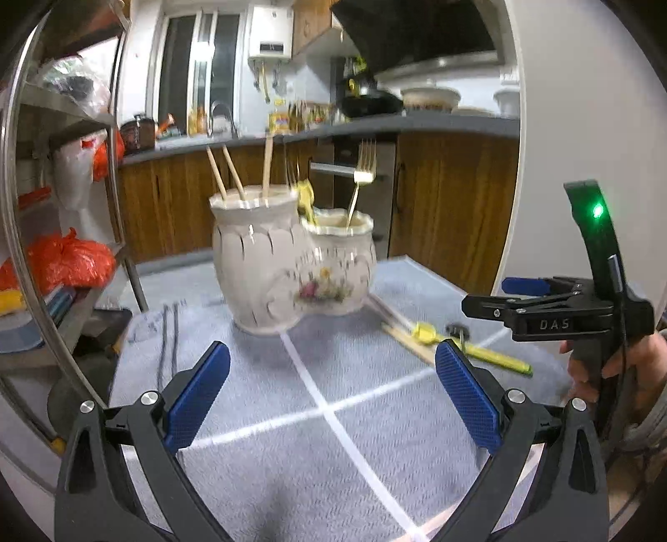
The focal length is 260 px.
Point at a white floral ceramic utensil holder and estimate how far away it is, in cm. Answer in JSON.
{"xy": [334, 272], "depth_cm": 24.8}
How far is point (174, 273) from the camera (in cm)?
144.2
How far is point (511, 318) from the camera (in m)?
0.131
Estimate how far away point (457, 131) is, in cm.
47.1
